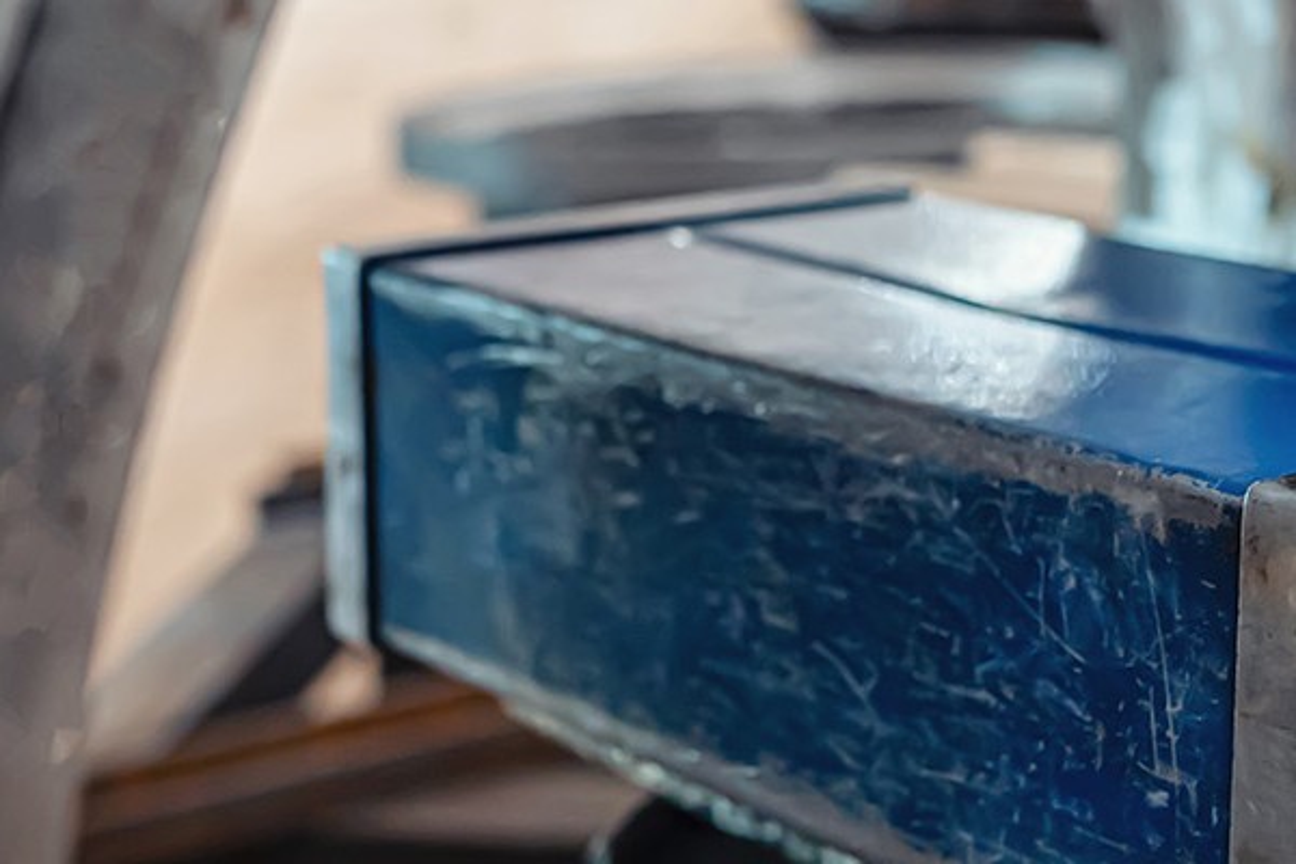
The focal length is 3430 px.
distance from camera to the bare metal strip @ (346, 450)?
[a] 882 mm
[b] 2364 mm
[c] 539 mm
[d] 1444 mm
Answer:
[a] 882 mm
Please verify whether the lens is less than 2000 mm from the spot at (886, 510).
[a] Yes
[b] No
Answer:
[a] Yes
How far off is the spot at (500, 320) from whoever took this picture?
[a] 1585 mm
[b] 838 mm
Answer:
[b] 838 mm
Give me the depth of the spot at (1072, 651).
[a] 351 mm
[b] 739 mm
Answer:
[b] 739 mm
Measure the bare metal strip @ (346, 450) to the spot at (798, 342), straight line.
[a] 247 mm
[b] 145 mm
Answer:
[b] 145 mm
